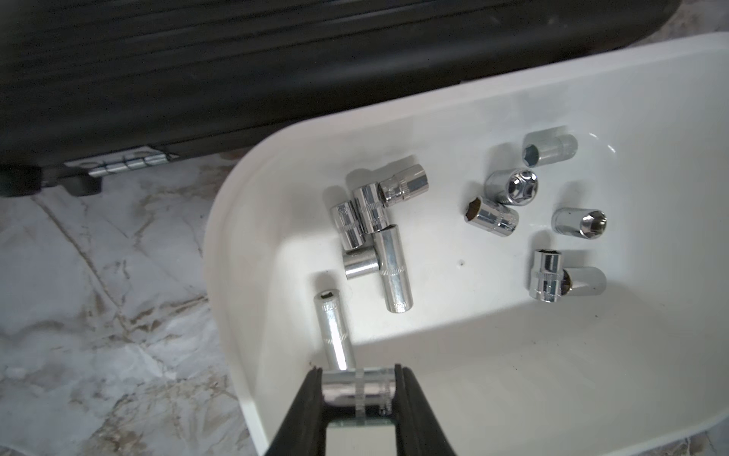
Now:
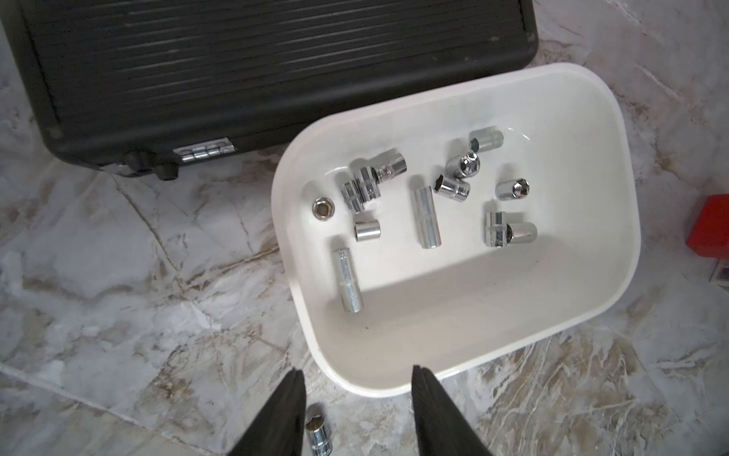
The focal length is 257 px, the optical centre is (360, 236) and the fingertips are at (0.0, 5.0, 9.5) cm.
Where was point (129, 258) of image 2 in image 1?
[56, 289]
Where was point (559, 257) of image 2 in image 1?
[634, 318]
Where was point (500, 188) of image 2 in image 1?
[559, 217]
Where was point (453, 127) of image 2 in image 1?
[503, 128]
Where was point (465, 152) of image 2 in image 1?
[517, 168]
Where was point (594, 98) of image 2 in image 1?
out of view
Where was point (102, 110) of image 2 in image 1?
out of view
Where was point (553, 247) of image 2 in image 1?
[625, 302]
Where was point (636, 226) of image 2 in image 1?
out of view
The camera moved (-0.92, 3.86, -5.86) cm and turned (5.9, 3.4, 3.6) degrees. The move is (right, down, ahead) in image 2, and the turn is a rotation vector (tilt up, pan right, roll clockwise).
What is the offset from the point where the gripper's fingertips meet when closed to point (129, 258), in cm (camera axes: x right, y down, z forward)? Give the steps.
Same point in image 1: (56, 289)
Lens distortion: small
Without the rotation = (56, 289) rotated by (-5.9, -3.4, -3.6) degrees = (11, 345)
Shift in x = 11 - 129 = -118 px
Pixels from centre = 11 - 360 = -349 px
Depth = (focal length * move right - pixels from centre * move ahead) / shift = (257 * (-0.92) - (-349) * (-5.86)) / (-118) = (-236.44 - 2045.14) / (-118) = -2281.58 / (-118) = 19.3 cm
Right of the camera ≈ -17.4 cm
Down from the camera ≈ 1.5 cm
Offset = (right, down, depth) - fingertips = (-17.4, 1.5, 19.3) - (0.0, 5.0, 9.5) = (-17.4, -3.5, 9.8) cm
Between the fingers? no
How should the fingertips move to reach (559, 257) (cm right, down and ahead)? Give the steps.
Same point in image 1: (634, 318)
Lens distortion: small
Without the rotation = (634, 318) rotated by (-5.9, -3.4, -3.6) degrees = (617, 325)
Shift in y = 325 - 257 = 68 px
Pixels from centre = 325 - 236 = 89 px
Depth = (focal length * move down - pixels from centre * move ahead) / shift = (257 * 3.86 - 89 * (-5.86)) / 68 = (992.02 - (-521.54)) / 68 = 1513.56 / 68 = 22.3 cm
Right of the camera ≈ 17.4 cm
Down from the camera ≈ 1.6 cm
Offset = (right, down, depth) - fingertips = (17.4, 1.6, 22.3) - (0.0, 5.0, 9.5) = (17.4, -3.4, 12.8) cm
Between the fingers? no
